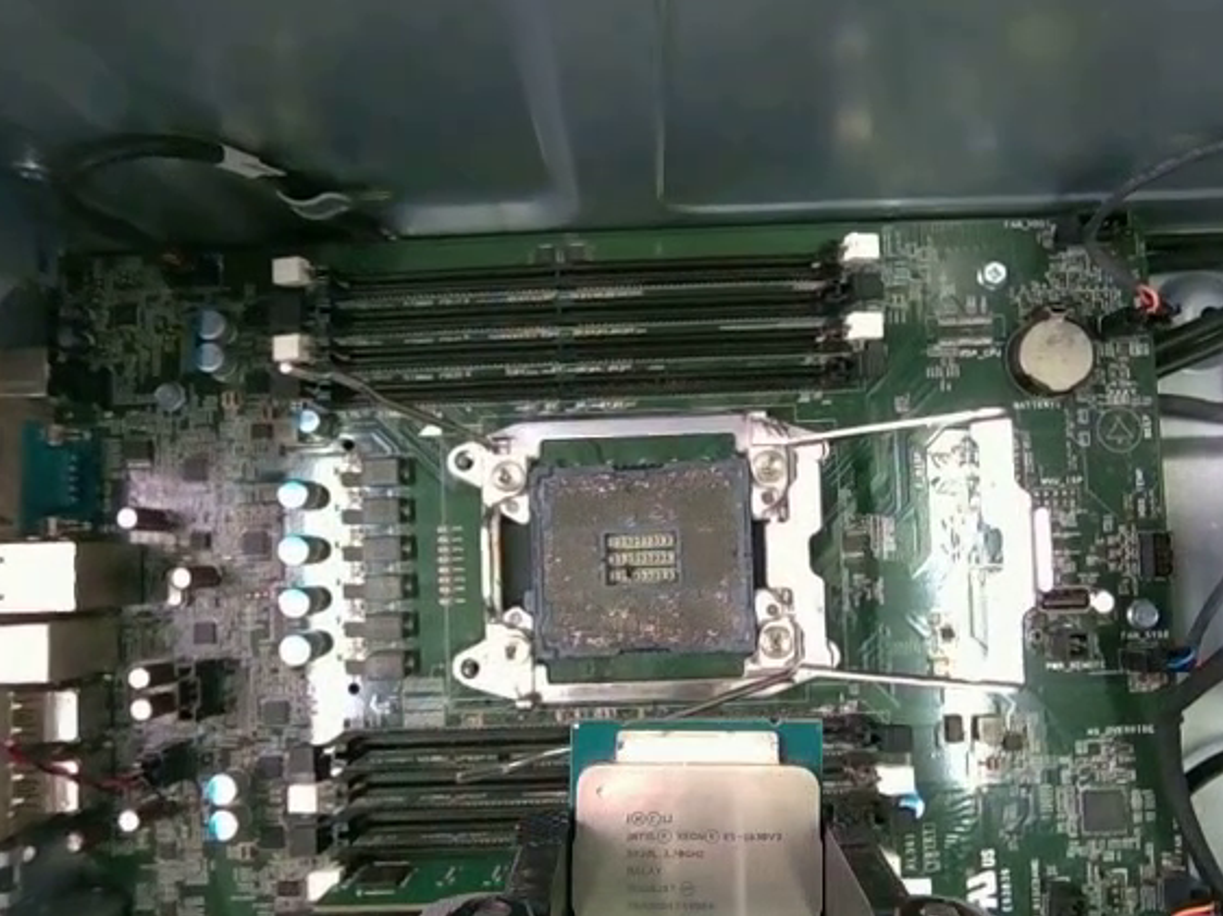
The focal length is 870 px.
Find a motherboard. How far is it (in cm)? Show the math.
Location: (458, 499)
Edges: (113, 629), (1170, 555)
Size in the image = sqrt((1170 - 113)^2 + (629 - 555)^2) = 1060 px
True size ≈ 28.6 cm
Distance = focal length * true size / size in the image = 870 * 28.6 / 1060 = 23.5 cm
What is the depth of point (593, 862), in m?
0.15
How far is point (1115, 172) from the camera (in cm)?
21.7
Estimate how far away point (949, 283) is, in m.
0.24
